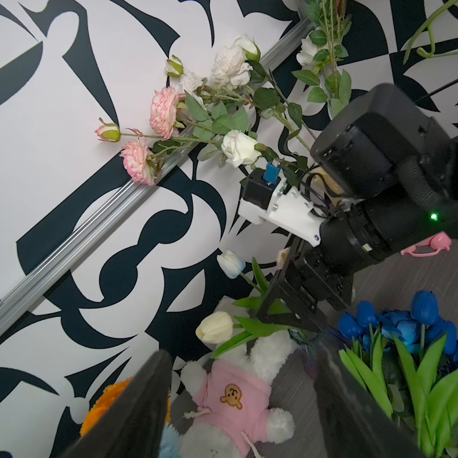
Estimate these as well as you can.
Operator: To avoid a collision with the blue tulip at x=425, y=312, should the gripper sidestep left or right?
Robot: Left.
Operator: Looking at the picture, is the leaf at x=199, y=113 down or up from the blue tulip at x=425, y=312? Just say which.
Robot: Up.
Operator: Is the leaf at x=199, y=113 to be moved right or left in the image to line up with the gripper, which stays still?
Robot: Right.
